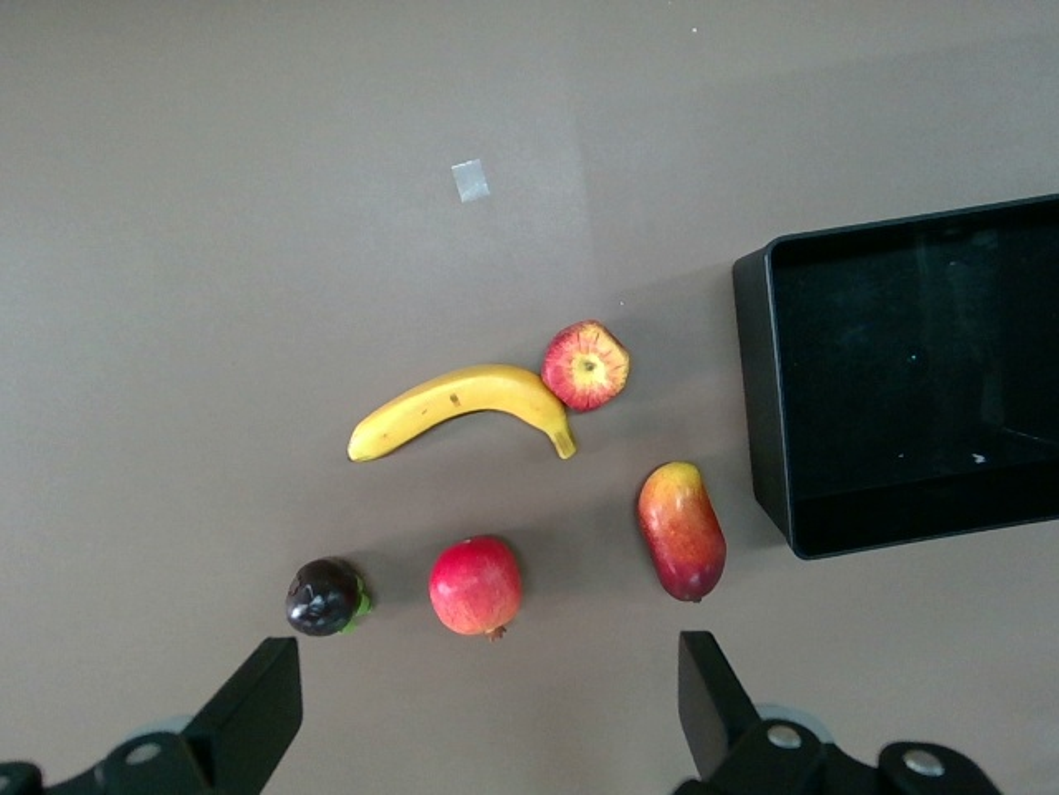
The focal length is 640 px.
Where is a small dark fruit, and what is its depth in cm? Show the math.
Location: (325, 597)
Endpoints: (313, 637), (339, 562)
Apparent span = sqrt((339 - 313)^2 + (637 - 562)^2) = 79 px
Physical span: about 6.3 cm
Depth = focal length * physical span / apparent span = 640 * 6.3 / 79 = 51.0 cm
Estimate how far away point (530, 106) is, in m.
0.518
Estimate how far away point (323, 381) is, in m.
0.548
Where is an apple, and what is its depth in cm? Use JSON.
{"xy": [586, 363], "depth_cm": 49.1}
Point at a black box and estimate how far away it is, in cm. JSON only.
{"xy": [755, 399], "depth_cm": 53.2}
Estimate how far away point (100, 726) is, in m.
0.594
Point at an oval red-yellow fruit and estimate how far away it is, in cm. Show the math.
Location: (680, 529)
Endpoints: (657, 467), (705, 595)
Apparent span = sqrt((705 - 657)^2 + (595 - 467)^2) = 137 px
Physical span: about 11.7 cm
Depth = focal length * physical span / apparent span = 640 * 11.7 / 137 = 54.7 cm
